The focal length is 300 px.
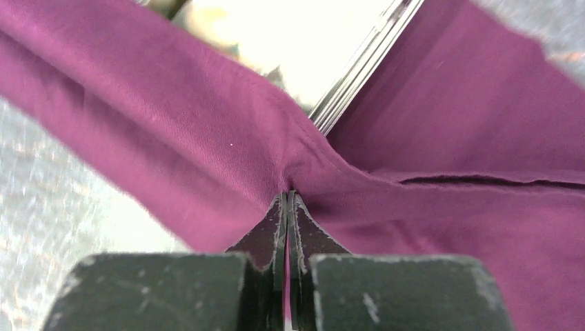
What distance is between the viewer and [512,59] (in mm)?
249

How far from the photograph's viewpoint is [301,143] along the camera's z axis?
175 mm

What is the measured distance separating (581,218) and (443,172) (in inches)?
4.46

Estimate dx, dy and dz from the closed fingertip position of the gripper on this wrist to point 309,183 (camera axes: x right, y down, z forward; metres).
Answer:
(0.013, -0.007, 0.031)

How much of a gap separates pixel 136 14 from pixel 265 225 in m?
0.20

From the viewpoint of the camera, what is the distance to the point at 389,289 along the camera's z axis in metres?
0.03

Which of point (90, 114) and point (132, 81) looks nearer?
point (132, 81)

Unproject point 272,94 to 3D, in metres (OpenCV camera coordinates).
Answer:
(-0.011, -0.044, 0.181)

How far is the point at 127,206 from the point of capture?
0.27 metres

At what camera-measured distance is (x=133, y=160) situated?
0.22m

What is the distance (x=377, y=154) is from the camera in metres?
0.25

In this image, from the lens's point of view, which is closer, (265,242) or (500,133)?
(265,242)

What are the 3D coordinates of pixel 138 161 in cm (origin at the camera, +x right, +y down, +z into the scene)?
(-11.5, -0.4, 22.4)

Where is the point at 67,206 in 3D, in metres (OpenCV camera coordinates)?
(-0.203, 0.036, 0.269)

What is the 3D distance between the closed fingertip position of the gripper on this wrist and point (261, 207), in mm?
38

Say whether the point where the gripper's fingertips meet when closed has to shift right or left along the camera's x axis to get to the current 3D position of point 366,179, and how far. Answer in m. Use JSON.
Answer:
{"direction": "right", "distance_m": 0.049}

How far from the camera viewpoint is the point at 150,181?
0.735 ft

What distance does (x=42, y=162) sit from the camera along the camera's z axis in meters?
0.27

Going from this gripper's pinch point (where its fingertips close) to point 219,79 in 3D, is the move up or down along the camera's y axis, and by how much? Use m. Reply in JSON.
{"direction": "up", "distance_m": 0.075}

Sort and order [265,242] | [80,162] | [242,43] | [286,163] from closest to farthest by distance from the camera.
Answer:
[265,242], [286,163], [242,43], [80,162]

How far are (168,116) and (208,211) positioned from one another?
0.07 m

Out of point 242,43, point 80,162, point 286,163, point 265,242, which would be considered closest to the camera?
point 265,242

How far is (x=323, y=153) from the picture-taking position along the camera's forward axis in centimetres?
17.4

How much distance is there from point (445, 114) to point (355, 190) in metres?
0.12

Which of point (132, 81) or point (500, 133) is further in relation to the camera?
point (500, 133)

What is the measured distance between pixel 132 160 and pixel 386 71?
21.8cm

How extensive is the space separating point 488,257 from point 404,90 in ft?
0.50
